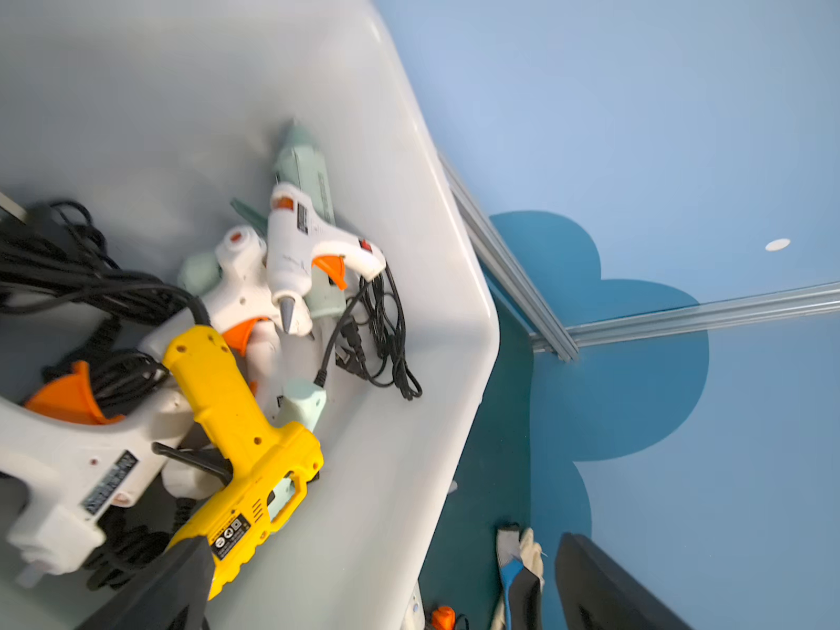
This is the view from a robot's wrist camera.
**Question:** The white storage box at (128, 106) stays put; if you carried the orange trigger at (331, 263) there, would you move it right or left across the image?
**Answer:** left

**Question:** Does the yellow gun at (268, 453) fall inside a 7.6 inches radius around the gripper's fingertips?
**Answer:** yep

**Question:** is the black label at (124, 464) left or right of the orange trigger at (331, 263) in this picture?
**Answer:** left

